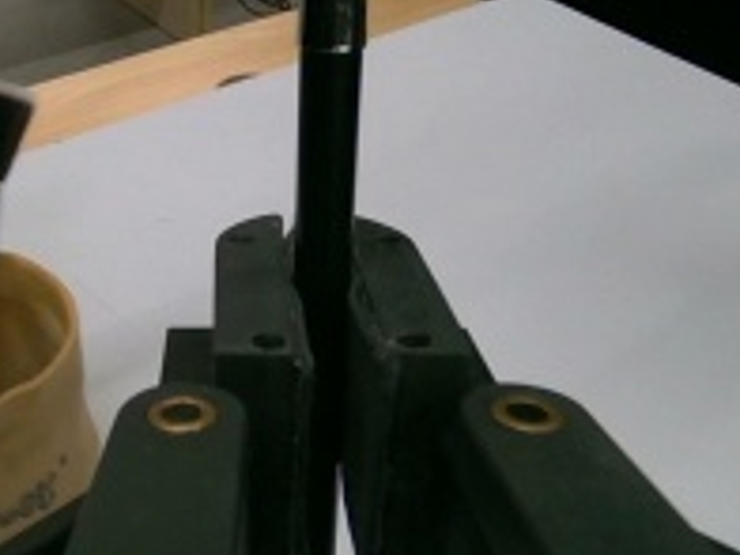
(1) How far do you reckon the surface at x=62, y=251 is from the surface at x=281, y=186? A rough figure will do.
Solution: 5 in
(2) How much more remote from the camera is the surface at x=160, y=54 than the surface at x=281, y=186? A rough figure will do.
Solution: 5 in
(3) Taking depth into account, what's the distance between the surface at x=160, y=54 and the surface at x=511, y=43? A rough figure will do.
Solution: 10 in
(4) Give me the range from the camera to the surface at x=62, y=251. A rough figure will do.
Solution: 14 in
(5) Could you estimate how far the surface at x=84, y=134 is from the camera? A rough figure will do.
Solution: 17 in
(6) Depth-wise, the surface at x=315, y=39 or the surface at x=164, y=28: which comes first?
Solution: The surface at x=315, y=39
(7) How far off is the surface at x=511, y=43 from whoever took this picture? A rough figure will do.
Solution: 23 in
